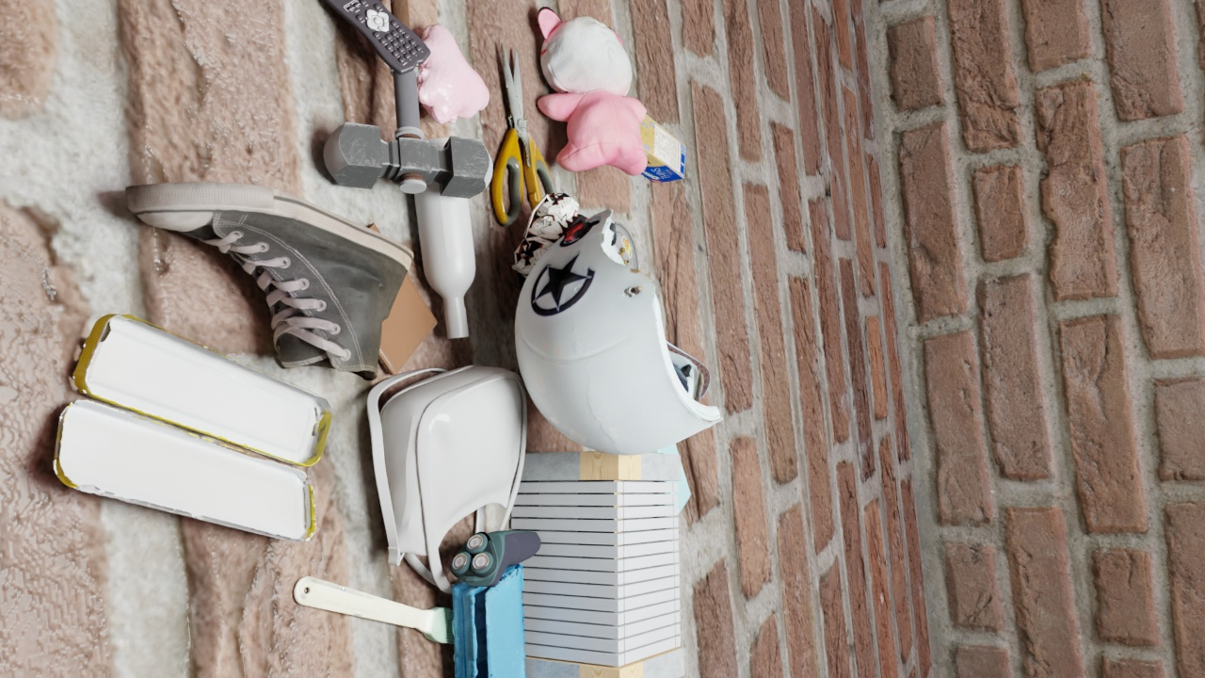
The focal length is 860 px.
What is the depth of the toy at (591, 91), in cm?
108.8
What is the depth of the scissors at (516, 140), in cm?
103.3
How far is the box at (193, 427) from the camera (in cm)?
63.9
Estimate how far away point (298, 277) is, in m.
0.622
